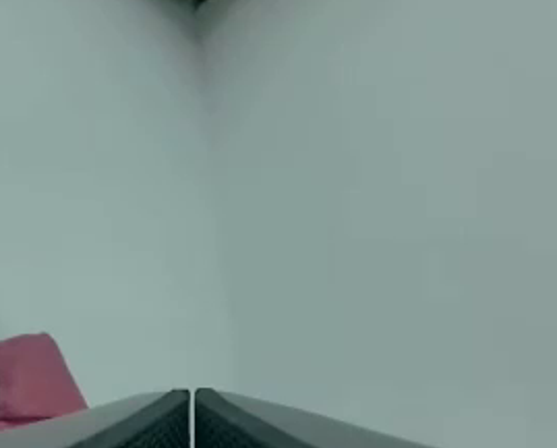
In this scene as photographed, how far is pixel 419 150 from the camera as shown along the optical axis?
782mm

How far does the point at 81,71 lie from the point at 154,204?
0.426 meters

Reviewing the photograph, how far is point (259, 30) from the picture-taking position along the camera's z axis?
112.9cm

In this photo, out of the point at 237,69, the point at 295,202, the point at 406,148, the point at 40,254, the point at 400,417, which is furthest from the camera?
the point at 237,69

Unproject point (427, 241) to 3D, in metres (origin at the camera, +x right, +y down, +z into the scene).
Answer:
(0.352, 0.038, 0.737)

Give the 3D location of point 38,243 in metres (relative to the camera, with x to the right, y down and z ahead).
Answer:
(-0.461, 0.033, 0.490)

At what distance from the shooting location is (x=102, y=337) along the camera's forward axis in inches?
21.92

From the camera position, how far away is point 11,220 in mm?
452

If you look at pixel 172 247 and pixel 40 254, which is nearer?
pixel 40 254

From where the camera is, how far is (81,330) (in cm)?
52.0

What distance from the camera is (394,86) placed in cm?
83.9

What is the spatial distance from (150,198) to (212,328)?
41.7 centimetres

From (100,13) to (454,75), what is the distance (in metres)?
1.061

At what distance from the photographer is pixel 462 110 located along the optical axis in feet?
2.419

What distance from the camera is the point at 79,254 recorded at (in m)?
0.567

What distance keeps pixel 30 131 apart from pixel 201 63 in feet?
3.020

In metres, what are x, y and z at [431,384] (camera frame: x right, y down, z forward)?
(0.365, 0.354, 0.664)

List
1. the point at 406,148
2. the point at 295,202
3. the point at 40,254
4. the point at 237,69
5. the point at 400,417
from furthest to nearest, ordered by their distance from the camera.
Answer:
the point at 237,69
the point at 295,202
the point at 406,148
the point at 400,417
the point at 40,254

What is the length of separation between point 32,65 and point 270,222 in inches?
30.93

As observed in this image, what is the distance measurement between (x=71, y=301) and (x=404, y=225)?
772 millimetres

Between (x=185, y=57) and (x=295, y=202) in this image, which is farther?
(x=185, y=57)

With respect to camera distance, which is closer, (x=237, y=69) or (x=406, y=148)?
(x=406, y=148)

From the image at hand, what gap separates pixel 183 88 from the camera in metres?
1.097
